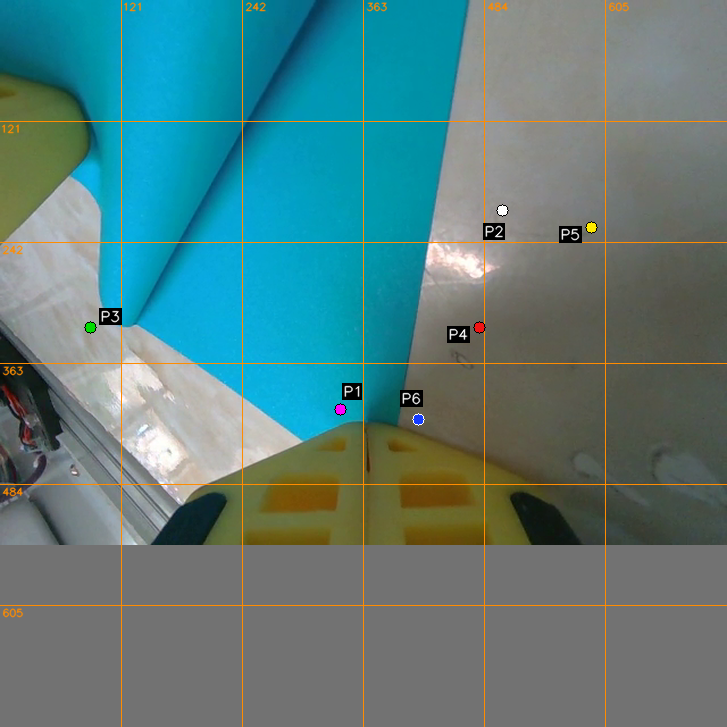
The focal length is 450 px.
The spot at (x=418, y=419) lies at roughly 8 cm from the camera.
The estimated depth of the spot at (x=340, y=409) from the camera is 10 cm.
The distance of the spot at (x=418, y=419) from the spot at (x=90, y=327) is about 17 cm.
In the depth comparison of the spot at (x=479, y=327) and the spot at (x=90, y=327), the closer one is the spot at (x=479, y=327).
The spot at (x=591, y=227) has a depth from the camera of 5 cm.
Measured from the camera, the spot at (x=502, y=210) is 6 cm away.
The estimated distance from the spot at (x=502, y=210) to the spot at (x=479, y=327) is 2 cm.
